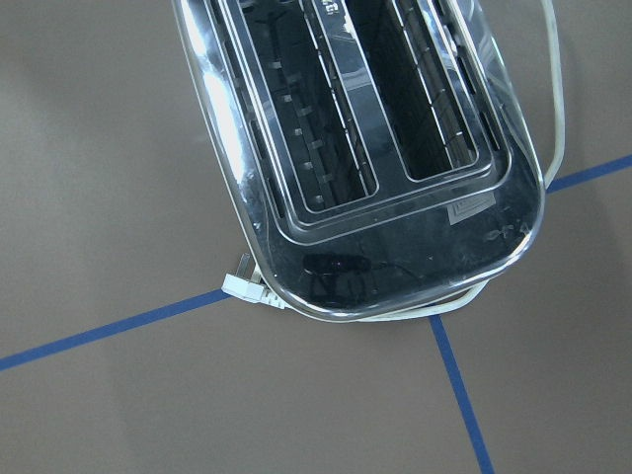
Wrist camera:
What's the range from the camera to the spot at (611, 191) in inches?
=> Its depth is about 16.2 inches.
distance from camera to the spot at (549, 139) in inches?
=> Roughly 16.4 inches.
Need the camera-distance difference: the spot at (612, 340) minus the spot at (267, 222). (in inches)
=> Around 6.7 inches deeper.
Please tell me whether the spot at (355, 228) or the spot at (177, 429) is farther from the camera.
=> the spot at (177, 429)
Give me the range from the camera to the spot at (565, 390). (in inches)
=> I'd say 15.3 inches.
